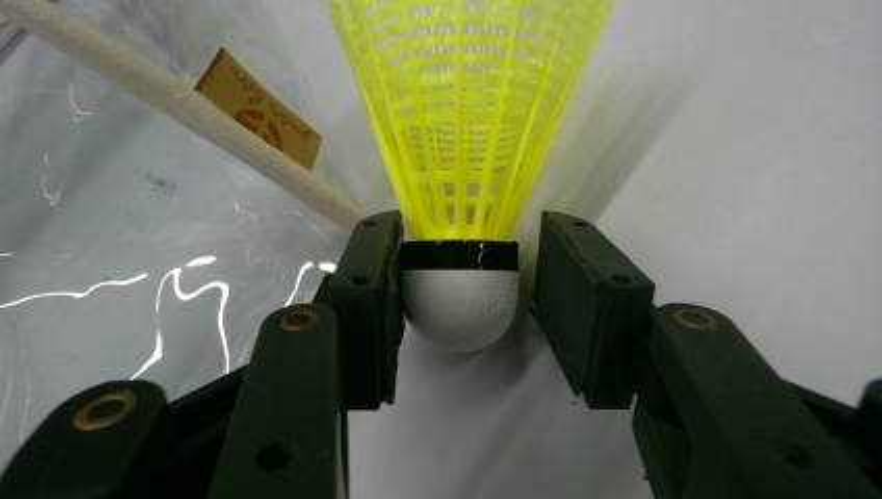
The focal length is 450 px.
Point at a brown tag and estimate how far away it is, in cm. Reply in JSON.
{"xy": [261, 111], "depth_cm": 10.4}
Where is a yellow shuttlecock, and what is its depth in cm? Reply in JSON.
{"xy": [469, 134], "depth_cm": 8.1}
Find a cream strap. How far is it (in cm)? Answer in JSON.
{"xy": [188, 102], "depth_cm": 8.4}
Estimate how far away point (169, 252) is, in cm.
14.5
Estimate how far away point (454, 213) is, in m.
0.086
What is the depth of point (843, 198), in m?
0.099
